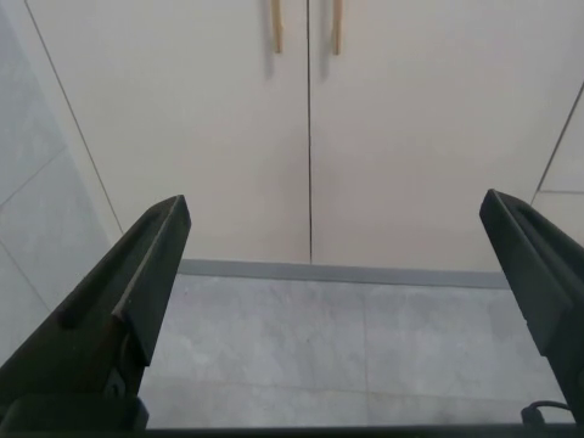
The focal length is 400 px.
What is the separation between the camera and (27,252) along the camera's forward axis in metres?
0.652

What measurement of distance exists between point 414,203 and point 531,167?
215 mm

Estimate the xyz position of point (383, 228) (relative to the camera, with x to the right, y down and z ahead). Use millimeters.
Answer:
(190, 19, 816)

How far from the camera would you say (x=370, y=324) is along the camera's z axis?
2.973 feet

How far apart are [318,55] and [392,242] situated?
16.77 inches

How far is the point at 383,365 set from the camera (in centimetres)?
83.0

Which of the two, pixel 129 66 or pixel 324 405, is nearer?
pixel 129 66

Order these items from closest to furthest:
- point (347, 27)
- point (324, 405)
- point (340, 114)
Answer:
point (347, 27) < point (340, 114) < point (324, 405)

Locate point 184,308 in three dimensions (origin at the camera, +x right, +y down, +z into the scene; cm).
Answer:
(-26.0, 21.5, 95.6)

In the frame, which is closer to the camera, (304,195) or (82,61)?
(82,61)

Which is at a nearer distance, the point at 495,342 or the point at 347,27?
the point at 347,27

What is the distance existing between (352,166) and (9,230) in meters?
0.566

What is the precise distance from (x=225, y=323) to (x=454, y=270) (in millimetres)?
542

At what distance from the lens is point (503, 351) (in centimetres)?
83.8

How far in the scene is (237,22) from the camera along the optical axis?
57.7 cm

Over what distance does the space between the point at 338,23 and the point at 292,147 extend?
8.89 inches

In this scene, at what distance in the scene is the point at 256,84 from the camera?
2.085 ft

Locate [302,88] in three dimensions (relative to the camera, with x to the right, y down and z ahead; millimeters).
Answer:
(16, -209, 634)

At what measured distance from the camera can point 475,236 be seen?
0.810 m

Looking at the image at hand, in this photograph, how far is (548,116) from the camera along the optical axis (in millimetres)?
624

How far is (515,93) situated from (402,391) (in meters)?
0.592

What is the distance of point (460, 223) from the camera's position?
792mm

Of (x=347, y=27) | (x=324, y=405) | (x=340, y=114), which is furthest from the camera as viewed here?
(x=324, y=405)
